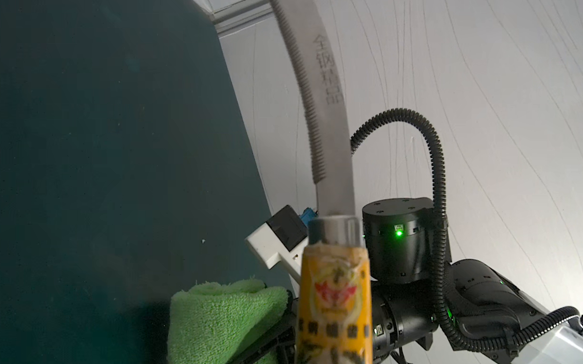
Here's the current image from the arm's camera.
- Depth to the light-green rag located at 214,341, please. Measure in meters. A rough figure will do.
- About 0.23 meters
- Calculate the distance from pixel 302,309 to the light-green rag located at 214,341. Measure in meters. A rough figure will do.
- About 0.18 meters
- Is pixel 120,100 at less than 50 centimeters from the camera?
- Yep
